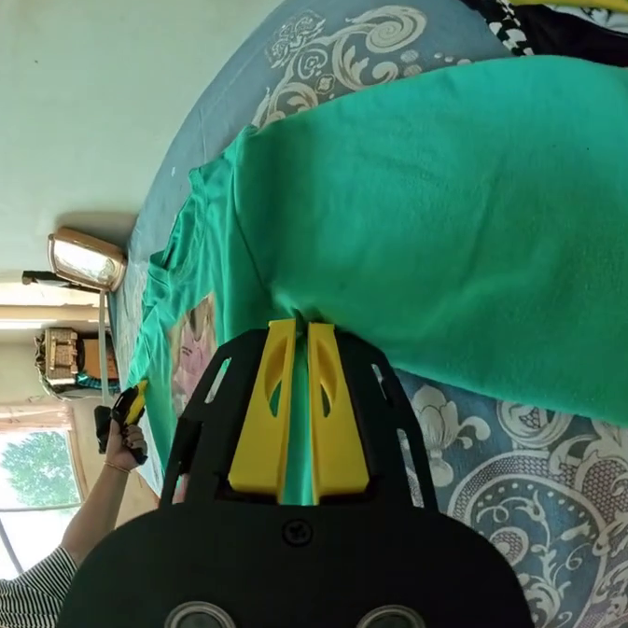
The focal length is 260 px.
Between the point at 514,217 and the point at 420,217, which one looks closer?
the point at 514,217

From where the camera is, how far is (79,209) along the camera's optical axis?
2.763 ft

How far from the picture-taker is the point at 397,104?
0.192 meters

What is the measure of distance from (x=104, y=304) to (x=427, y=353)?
1.860m

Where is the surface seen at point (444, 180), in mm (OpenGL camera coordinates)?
(98, 101, -172)

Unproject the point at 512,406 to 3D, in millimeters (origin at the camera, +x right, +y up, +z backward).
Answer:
(134, -59, -140)

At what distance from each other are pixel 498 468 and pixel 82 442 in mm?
4744

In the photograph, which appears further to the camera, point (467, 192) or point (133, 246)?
point (133, 246)

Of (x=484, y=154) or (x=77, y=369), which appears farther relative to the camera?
(x=77, y=369)

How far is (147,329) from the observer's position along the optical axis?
0.713 metres

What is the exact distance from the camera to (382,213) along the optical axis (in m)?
0.205

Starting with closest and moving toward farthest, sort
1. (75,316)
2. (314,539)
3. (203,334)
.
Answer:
(314,539) < (203,334) < (75,316)

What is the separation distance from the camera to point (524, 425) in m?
0.132

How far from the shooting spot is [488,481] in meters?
0.142

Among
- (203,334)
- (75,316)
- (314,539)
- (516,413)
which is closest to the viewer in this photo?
(314,539)

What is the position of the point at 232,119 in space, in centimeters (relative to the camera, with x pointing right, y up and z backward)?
(-15.2, 38.1, -42.1)

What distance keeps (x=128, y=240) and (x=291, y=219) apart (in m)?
1.322

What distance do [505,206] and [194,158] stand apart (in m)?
0.650

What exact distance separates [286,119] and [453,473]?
1.299 ft

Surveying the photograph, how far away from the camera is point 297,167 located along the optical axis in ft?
0.867

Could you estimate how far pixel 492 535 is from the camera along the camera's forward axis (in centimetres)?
12.8

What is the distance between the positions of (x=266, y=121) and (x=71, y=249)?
1309 mm

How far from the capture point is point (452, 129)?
16.4 centimetres
